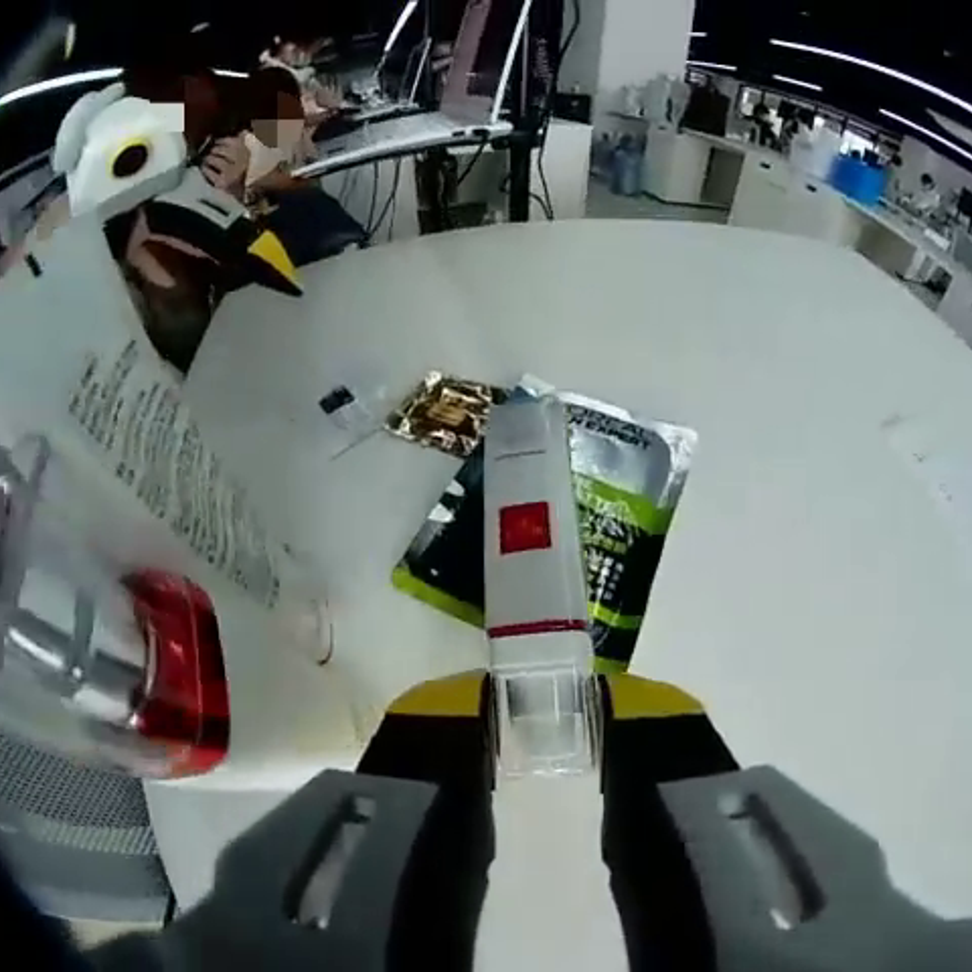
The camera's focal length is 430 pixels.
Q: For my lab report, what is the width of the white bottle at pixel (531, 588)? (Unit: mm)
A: 27 millimeters.
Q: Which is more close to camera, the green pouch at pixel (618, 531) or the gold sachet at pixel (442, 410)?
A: The green pouch.
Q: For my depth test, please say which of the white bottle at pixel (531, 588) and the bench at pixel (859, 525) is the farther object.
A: The bench.
